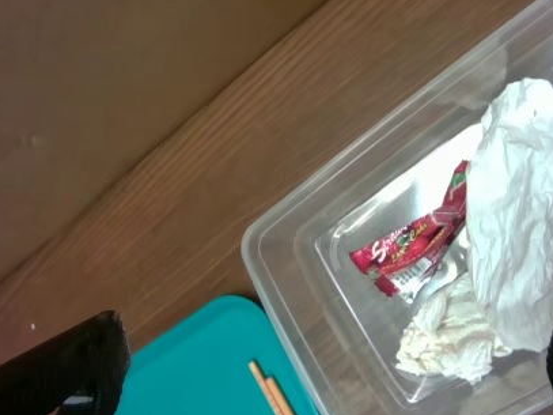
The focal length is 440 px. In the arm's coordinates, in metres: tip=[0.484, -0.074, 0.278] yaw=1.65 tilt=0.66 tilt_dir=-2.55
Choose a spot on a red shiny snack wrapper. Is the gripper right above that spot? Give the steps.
Red shiny snack wrapper: at (398, 259)
Going straight down, the gripper lands at: (461, 262)
Offset right in the image ≈ -0.043 m
Offset up in the image ≈ 0.003 m
Image right, in the arm's axes = (cos(yaw), sin(yaw)) = (cos(1.65), sin(1.65)) = (-0.079, 0.997)
Image up, in the arm's axes = (-sin(yaw), cos(yaw)) = (-0.997, -0.079)
Move = offset right × image right + offset up × image up = -0.043 × (-0.079, 0.997) + 0.003 × (-0.997, -0.079) = (0.000, -0.043) m
Target = tip + move = (0.484, -0.074) + (0.000, -0.043) = (0.484, -0.117) m
Length of the move = √(0.000² + (-0.043)²) = 0.043 m
Lined up (within 0.02 m)? 0.043 ≥ 0.02, so no
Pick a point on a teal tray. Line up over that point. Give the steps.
Teal tray: at (190, 381)
Going straight down, the gripper lands at: (461, 262)
Offset right in the image ≈ -0.268 m
Offset up in the image ≈ -0.124 m
Image right, in the arm's axes = (cos(yaw), sin(yaw)) = (cos(1.65), sin(1.65)) = (-0.079, 0.997)
Image up, in the arm's axes = (-sin(yaw), cos(yaw)) = (-0.997, -0.079)
Move = offset right × image right + offset up × image up = -0.268 × (-0.079, 0.997) + (-0.124) × (-0.997, -0.079) = (0.145, -0.257) m
Target = tip + move = (0.484, -0.074) + (0.145, -0.257) = (0.629, -0.331) m
Length of the move = √(0.145² + (-0.257)²) = 0.295 m
Already lined up (within 0.02 m)? 0.295 ≥ 0.02, so no
